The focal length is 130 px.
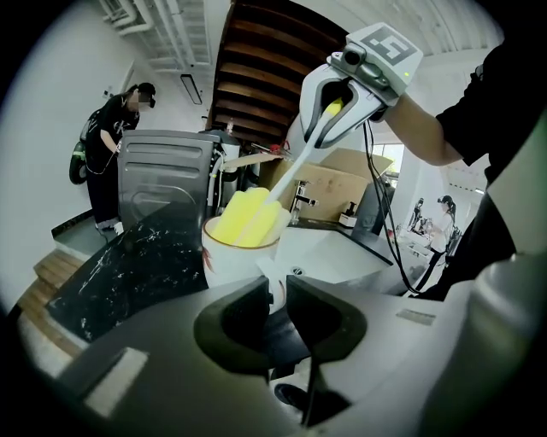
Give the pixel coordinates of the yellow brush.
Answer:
[247, 218]

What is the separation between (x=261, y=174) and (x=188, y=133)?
0.453 meters

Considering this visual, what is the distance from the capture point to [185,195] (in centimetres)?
53.5

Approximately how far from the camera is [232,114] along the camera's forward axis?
173.0 centimetres

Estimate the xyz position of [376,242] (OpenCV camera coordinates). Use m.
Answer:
(0.452, 0.120, 0.486)

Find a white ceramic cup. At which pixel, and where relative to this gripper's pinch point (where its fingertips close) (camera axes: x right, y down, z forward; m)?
[234,260], offset (-0.042, -0.016, -0.007)

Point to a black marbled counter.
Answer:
(120, 273)

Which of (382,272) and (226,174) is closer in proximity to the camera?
(382,272)

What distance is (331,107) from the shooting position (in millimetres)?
124

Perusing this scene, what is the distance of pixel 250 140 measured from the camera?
2.189 m

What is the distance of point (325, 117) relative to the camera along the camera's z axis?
12.1 cm

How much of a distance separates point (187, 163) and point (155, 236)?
43.0 cm

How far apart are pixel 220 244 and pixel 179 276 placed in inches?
4.49

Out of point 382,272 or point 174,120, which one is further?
point 174,120

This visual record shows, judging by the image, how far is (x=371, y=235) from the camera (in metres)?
0.582

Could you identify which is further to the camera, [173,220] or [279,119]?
[279,119]

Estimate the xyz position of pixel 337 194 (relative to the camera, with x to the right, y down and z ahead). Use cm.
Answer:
(31.2, -11.1, 61.1)

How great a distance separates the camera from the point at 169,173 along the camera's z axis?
47.8cm

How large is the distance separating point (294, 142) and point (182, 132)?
192.2 cm

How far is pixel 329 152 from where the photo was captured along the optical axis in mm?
1201
